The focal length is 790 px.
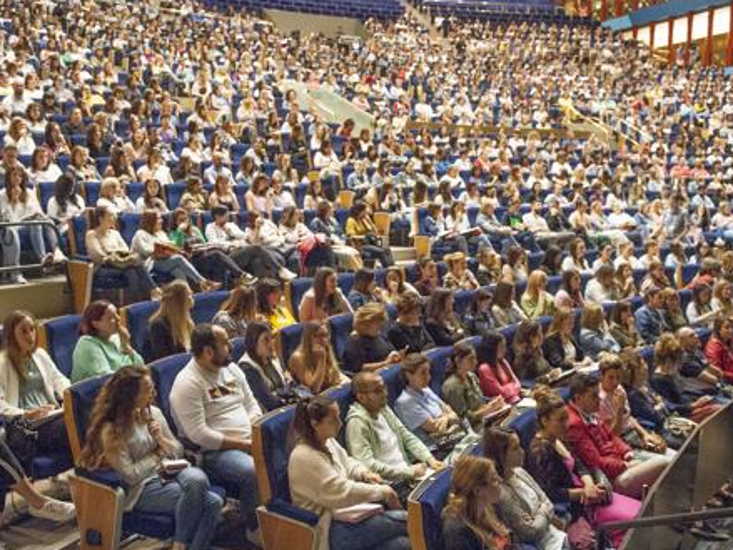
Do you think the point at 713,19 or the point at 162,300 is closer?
the point at 162,300

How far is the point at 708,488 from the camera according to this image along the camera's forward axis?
9.80 feet

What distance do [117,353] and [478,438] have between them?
1.25 m

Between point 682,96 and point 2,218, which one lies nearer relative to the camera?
point 2,218

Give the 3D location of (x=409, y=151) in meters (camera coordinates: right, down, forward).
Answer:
(0.43, -1.22, 7.81)

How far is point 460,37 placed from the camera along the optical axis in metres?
15.0

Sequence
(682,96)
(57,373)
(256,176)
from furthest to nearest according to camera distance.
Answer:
(682,96)
(256,176)
(57,373)

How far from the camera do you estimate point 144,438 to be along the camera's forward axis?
222cm

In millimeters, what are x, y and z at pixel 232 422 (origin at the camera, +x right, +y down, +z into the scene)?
(-411, 452, 2449)

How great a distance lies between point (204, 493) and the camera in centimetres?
212

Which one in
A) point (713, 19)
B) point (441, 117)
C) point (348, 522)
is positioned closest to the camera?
point (348, 522)

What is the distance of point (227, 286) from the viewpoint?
4.35 meters

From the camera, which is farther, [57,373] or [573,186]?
[573,186]

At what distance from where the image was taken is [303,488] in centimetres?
210

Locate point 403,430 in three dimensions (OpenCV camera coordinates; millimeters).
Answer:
(121, 511, 2626)

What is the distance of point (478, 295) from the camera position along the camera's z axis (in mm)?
4127

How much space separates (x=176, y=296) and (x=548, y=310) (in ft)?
7.93

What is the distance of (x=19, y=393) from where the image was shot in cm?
237

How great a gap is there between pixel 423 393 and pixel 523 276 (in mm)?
2488

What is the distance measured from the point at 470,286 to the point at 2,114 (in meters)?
3.01

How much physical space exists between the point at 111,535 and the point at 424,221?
4.18m

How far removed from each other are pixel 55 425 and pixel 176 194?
2761 mm

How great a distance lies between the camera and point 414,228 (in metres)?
5.93
